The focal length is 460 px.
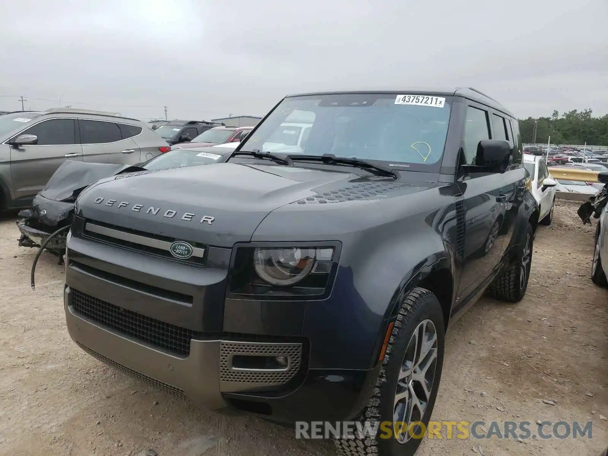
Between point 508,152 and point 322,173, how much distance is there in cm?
115

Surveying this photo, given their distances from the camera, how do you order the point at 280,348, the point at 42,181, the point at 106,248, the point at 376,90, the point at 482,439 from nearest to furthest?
the point at 280,348
the point at 106,248
the point at 482,439
the point at 376,90
the point at 42,181

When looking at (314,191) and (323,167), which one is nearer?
(314,191)

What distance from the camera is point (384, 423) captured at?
6.38 ft

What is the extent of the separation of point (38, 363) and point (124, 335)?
1531mm

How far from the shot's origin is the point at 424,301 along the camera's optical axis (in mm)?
2104

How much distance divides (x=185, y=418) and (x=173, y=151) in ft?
16.1

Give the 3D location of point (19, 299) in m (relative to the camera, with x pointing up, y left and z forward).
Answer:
(-0.65, 2.61, 4.21)

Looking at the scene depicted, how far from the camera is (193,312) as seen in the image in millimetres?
1777

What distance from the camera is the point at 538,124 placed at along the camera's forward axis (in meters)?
35.7

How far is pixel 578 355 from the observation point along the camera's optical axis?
3.62 metres

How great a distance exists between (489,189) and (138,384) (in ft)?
8.73

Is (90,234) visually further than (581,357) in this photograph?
No

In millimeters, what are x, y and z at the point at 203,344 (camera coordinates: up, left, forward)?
(-454, 392, 1780)

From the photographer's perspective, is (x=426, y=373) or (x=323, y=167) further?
(x=323, y=167)

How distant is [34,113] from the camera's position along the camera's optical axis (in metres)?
8.23

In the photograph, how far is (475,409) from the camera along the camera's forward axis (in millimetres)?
2820

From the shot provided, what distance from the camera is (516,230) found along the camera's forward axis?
3.97 metres

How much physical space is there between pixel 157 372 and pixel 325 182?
1.24 metres

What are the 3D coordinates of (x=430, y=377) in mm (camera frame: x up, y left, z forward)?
(-784, -663, 2404)

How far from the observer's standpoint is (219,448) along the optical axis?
232cm

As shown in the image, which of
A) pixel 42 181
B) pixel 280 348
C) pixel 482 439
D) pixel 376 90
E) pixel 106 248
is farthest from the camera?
pixel 42 181

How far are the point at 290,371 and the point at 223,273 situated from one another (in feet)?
1.52
